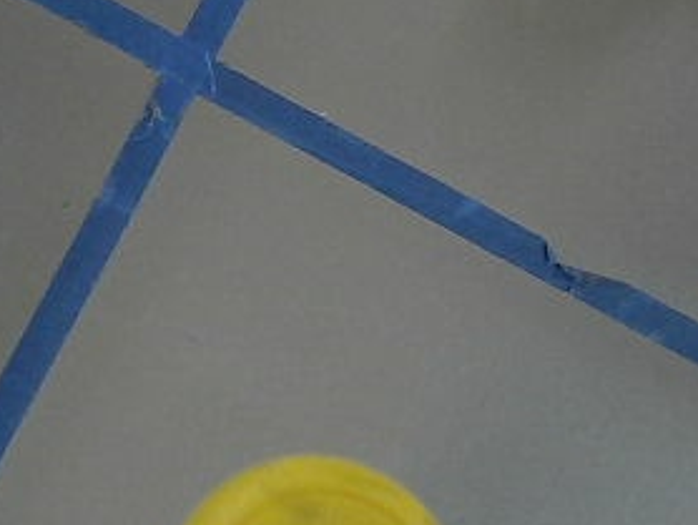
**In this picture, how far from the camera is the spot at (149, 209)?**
Roughly 291 mm.

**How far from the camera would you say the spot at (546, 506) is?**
Roughly 313 mm.

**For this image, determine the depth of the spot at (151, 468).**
Roughly 292 mm.

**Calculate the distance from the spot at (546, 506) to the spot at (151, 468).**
Roughly 104 mm.

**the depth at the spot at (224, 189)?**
Roughly 295 mm.

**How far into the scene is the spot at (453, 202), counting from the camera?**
Roughly 307 mm.

